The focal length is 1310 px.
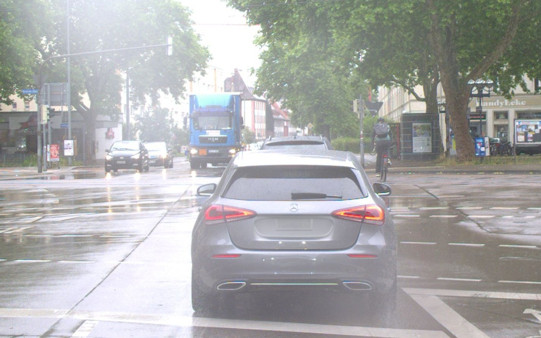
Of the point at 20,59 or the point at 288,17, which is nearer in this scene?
the point at 288,17

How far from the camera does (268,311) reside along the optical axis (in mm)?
10482

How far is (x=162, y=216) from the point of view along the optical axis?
10525 mm

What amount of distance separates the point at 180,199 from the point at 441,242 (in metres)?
2.12

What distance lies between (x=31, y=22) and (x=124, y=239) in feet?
234

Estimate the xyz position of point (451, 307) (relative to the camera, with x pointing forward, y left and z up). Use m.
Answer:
(10.41, -1.44, -1.09)

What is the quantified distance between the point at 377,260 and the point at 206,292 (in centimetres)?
140

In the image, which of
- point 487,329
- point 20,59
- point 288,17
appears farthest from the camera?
point 20,59

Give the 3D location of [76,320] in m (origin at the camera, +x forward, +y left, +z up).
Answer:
(11.31, 1.68, -1.30)

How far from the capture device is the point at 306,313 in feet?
34.1

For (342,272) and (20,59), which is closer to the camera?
(342,272)

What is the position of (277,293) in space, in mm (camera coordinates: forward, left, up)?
(10493, -56, -995)

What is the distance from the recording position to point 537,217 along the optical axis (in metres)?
22.6

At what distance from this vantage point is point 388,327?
34.5ft

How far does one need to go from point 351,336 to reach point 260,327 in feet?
2.42

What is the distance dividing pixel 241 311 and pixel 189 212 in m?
0.90

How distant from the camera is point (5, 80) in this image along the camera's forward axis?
256 ft

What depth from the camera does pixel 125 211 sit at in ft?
34.0

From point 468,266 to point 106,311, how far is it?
332 cm

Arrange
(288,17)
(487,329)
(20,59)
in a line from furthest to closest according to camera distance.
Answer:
(20,59) > (288,17) > (487,329)

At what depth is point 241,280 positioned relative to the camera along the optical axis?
1050 cm

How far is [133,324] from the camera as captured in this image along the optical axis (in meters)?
10.9
